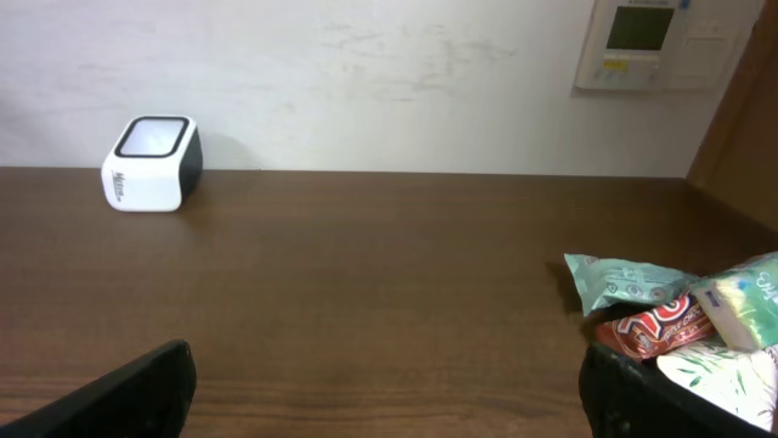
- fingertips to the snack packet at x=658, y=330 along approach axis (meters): 0.161
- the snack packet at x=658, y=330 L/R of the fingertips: right
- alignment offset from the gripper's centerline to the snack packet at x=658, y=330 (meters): 0.203 right and 0.127 down
